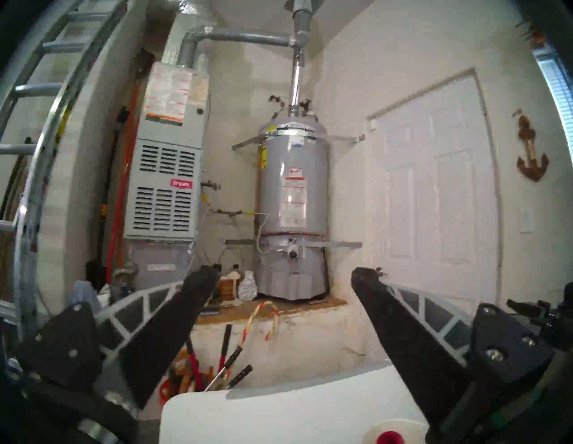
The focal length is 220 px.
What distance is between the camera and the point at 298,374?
4.605 ft

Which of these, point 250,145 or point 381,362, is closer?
point 381,362

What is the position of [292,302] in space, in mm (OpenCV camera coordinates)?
(47, 598, 1590)

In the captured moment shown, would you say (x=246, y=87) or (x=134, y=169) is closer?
(x=134, y=169)

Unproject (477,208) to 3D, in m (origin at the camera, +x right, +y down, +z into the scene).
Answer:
(0.988, -0.065, 0.997)

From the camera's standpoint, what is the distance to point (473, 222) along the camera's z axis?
1.010m

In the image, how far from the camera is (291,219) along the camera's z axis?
163.5 cm

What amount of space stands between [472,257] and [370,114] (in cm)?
125.2

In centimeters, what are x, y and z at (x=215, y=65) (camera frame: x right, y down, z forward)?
(-72.0, -158.3, 201.5)

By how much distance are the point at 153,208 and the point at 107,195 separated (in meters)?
0.627

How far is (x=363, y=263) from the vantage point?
1.607 meters

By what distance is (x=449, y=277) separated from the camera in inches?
43.08

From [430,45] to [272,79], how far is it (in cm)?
166.7

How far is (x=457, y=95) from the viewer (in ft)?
3.520

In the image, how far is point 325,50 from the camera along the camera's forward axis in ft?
7.294

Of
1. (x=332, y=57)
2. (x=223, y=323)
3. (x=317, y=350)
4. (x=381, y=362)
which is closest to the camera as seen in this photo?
(x=381, y=362)

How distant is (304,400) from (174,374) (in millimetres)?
885

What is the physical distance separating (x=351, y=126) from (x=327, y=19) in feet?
4.000

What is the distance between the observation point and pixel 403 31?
1356 millimetres

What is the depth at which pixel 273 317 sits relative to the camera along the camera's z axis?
51.29 inches

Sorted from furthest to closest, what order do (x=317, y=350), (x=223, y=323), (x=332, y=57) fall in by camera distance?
1. (x=332, y=57)
2. (x=317, y=350)
3. (x=223, y=323)

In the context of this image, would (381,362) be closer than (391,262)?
Yes

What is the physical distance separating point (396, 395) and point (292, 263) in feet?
3.868
